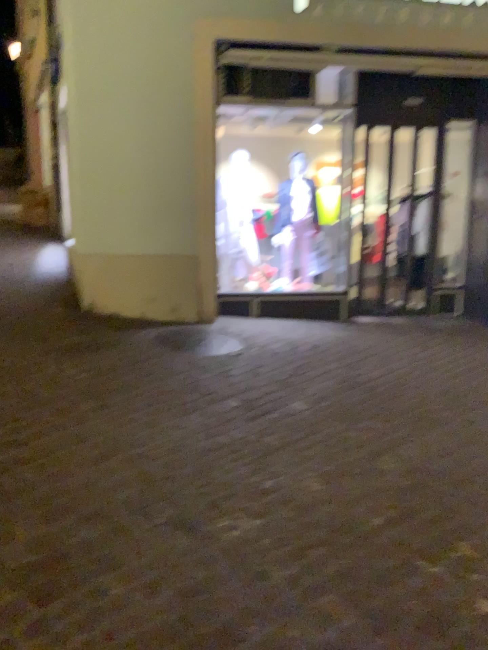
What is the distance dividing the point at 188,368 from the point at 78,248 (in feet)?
5.84

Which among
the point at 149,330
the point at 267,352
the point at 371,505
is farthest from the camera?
the point at 149,330

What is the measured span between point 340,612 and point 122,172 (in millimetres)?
4014

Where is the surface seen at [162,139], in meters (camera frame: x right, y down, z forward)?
(-0.70, -1.56, 4.77)

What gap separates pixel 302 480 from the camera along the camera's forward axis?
97.5 inches

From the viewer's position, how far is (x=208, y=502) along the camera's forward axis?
2248 mm

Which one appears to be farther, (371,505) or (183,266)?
(183,266)

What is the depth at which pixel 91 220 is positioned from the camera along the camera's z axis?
4.81m

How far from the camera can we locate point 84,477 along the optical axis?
235 centimetres

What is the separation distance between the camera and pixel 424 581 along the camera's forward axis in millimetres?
1898

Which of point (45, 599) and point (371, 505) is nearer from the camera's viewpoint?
point (45, 599)

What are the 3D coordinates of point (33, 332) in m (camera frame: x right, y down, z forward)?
(-1.64, 0.12, 4.25)

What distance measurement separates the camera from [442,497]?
2414 millimetres

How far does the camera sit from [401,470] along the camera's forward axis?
262 cm

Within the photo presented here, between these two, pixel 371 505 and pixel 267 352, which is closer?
pixel 371 505

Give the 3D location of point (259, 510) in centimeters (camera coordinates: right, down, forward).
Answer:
(7, 79, 222)

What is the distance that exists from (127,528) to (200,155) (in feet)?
11.7

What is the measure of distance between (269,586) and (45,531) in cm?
84

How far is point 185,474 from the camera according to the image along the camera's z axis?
8.02 feet

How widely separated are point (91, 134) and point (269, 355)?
2.47 m

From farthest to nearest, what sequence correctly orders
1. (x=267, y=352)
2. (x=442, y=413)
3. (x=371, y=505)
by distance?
1. (x=267, y=352)
2. (x=442, y=413)
3. (x=371, y=505)

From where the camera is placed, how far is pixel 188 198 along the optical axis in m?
4.89

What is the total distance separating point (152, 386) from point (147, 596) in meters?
1.78
